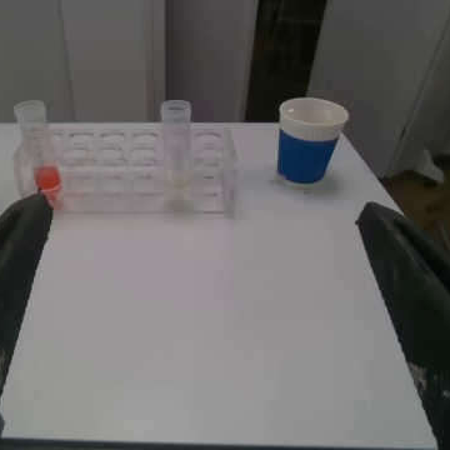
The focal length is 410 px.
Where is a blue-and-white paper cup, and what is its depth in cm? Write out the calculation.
Location: (314, 118)
Endpoints: (310, 183), (315, 98)
Size in the image = √((315 - 310)² + (183 - 98)²) = 85 px
Real size ≈ 10.3 cm
Distance = focal length × real size / size in the image = 410 × 10.3 / 85 = 49.7 cm
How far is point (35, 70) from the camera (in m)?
1.38
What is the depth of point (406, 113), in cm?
154.4
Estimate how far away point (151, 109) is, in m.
1.18
